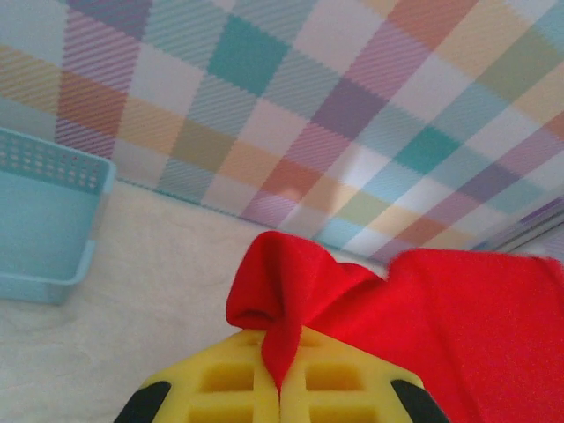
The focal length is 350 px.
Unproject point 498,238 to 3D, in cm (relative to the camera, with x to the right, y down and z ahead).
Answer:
(53.1, 6.2, 82.2)

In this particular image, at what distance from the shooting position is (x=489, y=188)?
0.687 metres

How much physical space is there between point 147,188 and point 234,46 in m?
0.319

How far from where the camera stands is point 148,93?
1.663 ft

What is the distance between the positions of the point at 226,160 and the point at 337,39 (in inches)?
10.47

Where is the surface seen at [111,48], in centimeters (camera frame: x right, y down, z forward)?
(-22.0, -21.8, 45.6)

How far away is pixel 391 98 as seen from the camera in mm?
525

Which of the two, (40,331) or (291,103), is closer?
(40,331)

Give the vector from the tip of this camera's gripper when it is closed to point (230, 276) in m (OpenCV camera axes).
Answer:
(-0.082, 0.076, 0.515)

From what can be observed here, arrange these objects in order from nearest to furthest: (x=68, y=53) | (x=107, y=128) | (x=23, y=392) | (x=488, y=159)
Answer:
(x=23, y=392), (x=68, y=53), (x=107, y=128), (x=488, y=159)

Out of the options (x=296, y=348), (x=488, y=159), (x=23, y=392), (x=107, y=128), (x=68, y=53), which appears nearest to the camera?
(x=296, y=348)

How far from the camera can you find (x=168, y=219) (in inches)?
24.10

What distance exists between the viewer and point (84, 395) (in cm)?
40.5

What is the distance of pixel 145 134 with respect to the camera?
1.842ft

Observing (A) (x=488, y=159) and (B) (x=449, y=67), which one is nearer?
(B) (x=449, y=67)

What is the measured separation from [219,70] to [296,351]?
0.478 metres

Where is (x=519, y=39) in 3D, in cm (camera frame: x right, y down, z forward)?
(32.8, -23.5, 46.3)

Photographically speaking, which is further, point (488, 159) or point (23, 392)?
point (488, 159)

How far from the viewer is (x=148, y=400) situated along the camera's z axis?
57 mm

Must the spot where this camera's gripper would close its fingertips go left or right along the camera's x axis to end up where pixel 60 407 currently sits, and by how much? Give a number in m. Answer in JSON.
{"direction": "left", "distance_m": 0.246}

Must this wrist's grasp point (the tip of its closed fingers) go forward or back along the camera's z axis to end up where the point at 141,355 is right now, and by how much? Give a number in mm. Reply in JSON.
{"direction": "forward", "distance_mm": 369}

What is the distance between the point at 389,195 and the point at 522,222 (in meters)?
0.346

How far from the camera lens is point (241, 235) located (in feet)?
2.218

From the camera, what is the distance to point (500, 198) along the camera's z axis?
0.713 metres

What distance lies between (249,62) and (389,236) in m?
0.513

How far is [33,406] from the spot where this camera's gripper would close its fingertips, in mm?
430

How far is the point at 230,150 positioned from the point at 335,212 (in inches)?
10.47
